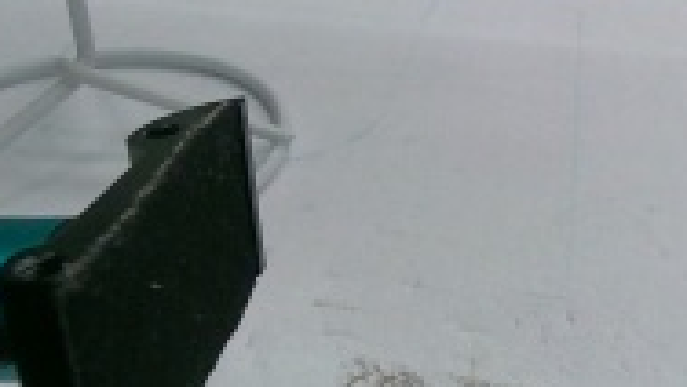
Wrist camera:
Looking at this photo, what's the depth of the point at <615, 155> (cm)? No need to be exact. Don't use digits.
Twenty-seven centimetres.

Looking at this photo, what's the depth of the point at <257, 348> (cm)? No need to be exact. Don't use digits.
Twenty-one centimetres.

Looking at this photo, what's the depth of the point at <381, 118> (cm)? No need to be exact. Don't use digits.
Thirty centimetres.

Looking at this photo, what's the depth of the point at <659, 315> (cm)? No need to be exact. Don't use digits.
Twenty-one centimetres.

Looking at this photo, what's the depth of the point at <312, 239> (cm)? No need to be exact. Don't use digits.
Twenty-four centimetres.

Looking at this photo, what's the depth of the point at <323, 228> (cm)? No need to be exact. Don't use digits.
Twenty-five centimetres.

